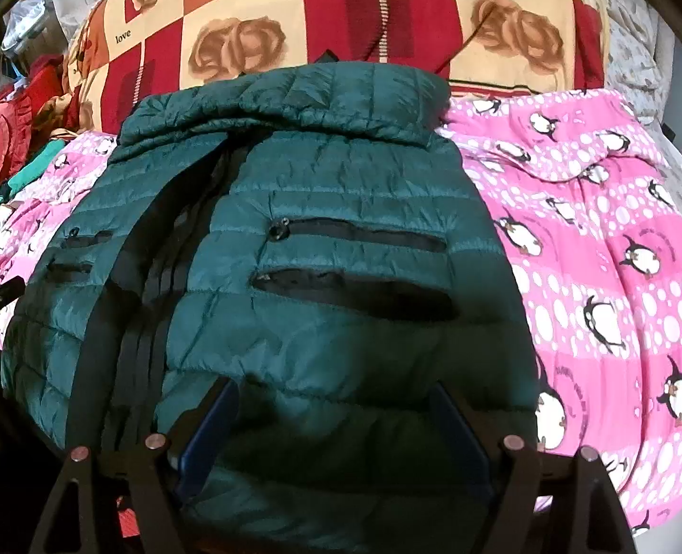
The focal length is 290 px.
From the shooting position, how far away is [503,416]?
110 millimetres

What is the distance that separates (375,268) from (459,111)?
0.352 metres

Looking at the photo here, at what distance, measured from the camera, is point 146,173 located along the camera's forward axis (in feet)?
0.822

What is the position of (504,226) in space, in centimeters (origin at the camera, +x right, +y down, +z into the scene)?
(13.8, -4.5, 21.7)

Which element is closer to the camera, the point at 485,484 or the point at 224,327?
the point at 485,484

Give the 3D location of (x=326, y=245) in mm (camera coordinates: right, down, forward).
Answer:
(-8, -18, 171)

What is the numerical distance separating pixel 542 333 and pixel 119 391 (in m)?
0.275

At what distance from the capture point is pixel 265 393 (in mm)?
120

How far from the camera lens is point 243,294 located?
0.152 metres

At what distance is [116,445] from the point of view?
0.109m

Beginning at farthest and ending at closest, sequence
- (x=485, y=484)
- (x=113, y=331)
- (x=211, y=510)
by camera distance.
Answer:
(x=113, y=331), (x=211, y=510), (x=485, y=484)

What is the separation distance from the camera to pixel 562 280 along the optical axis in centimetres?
18.6

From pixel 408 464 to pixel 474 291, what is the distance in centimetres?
9.5

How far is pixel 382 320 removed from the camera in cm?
13.6

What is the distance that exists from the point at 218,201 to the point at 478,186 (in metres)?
0.231

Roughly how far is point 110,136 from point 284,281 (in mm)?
661

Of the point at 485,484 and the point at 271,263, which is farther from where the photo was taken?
the point at 271,263

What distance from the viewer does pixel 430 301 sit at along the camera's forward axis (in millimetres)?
145

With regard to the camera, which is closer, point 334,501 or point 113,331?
point 334,501

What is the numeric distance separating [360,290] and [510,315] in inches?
3.27

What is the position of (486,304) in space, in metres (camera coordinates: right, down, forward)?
(0.078, 0.013, 0.142)

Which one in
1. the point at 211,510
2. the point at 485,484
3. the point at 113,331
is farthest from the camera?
the point at 113,331

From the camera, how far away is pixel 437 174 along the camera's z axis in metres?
0.215
